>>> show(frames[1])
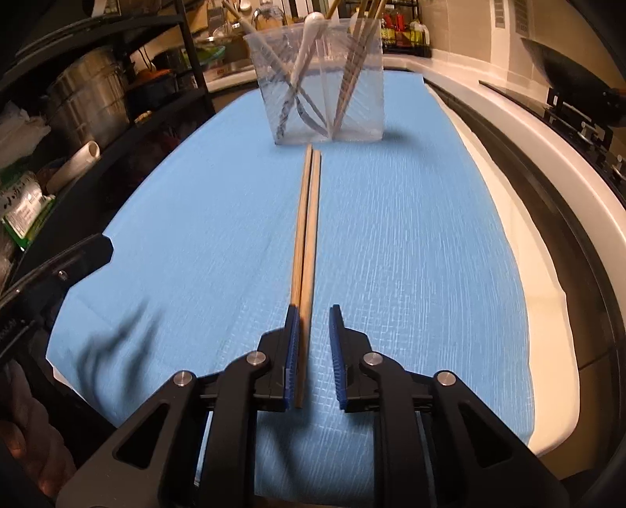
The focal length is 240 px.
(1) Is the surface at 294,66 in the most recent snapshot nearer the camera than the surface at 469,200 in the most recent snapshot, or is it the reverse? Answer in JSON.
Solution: {"answer": "surface at 469,200 in the most recent snapshot"}
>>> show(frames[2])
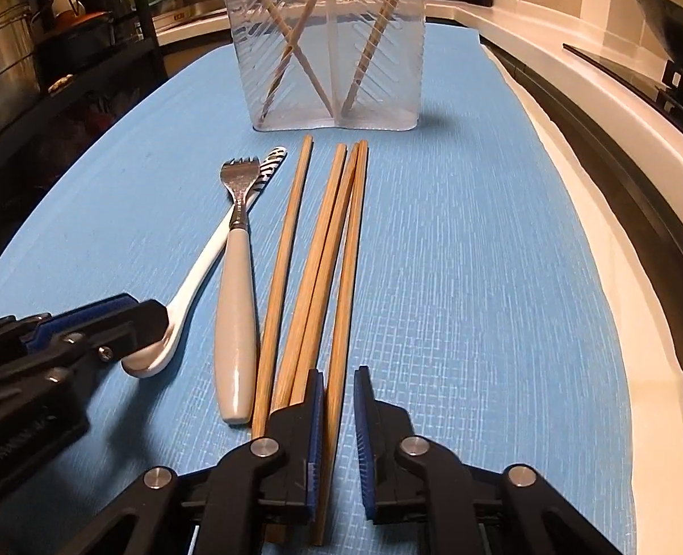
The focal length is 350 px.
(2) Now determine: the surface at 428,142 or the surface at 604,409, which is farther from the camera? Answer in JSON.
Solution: {"answer": "surface at 428,142"}
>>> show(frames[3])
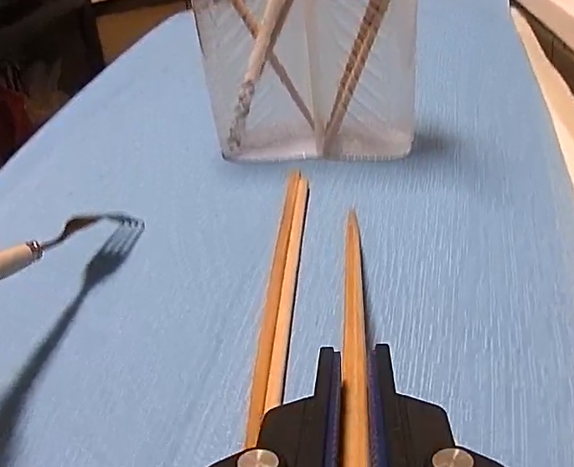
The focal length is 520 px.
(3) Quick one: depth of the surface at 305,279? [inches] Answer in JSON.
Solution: {"answer_in": 10.5}
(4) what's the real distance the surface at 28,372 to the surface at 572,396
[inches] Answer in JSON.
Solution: {"answer_in": 10.2}
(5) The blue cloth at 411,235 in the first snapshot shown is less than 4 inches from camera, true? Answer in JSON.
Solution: {"answer": false}
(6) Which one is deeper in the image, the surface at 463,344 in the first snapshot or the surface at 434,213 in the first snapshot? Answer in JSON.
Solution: {"answer": "surface at 434,213 in the first snapshot"}
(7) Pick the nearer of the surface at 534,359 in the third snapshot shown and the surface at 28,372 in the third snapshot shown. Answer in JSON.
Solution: {"answer": "surface at 534,359 in the third snapshot shown"}
